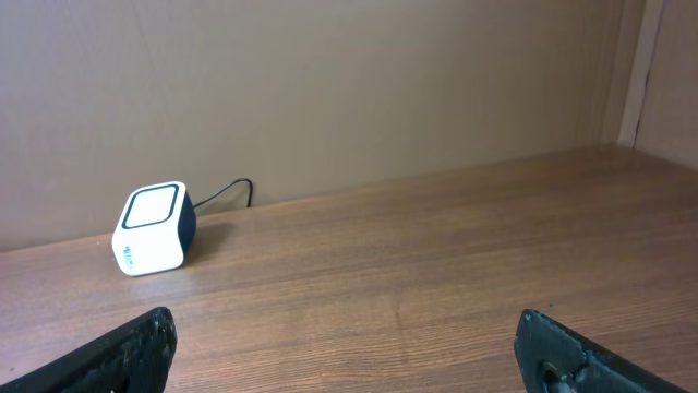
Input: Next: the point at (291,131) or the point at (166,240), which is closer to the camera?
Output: point at (166,240)
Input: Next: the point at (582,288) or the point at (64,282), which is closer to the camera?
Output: point at (582,288)
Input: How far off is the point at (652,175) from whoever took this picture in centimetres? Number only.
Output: 52.0
